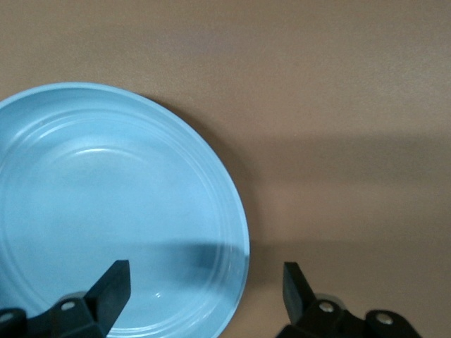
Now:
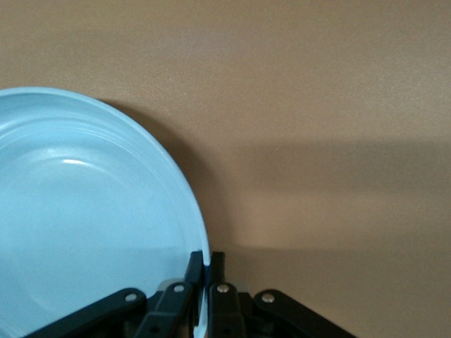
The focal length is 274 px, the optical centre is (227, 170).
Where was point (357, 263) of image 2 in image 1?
[370, 239]
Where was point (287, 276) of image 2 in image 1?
[305, 253]
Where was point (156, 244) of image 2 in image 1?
[183, 225]
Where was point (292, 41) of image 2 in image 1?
[308, 33]
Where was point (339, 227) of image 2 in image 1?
[353, 207]
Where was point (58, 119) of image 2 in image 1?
[92, 109]
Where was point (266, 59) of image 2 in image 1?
[284, 50]
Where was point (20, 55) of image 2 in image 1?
[53, 51]
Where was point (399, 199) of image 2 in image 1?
[409, 179]
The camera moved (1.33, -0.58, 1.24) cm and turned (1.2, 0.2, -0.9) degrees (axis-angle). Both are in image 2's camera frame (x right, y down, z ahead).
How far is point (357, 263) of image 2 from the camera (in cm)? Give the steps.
Match in image 1: (370, 239)
Lens distortion: small
With the camera's turn undone = (370, 239) rotated by (-1.2, -0.2, 0.9) degrees = (368, 247)
Shift in y = 247 - 263 = -16 px
Pixels from centre = 247 - 170 = 77 px
Depth = (focal length * move down - pixels from centre * move ahead) / shift = (274 * (-0.58) - 77 * 1.24) / (-16) = (-158.92 - 95.48) / (-16) = -254.4 / (-16) = 15.9 cm
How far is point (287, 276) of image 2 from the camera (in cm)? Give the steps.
Match in image 1: (305, 253)
Lens distortion: small
With the camera's turn undone = (305, 253) rotated by (-1.2, -0.2, 0.9) degrees = (303, 260)
Shift in x = 303 - 287 = 16 px
Pixels from centre = 303 - 227 = 76 px
Depth = (focal length * move right - pixels from centre * move ahead) / shift = (274 * 1.33 - 76 * 1.24) / 16 = (364.42 - 94.24) / 16 = 270.18 / 16 = 16.9 cm
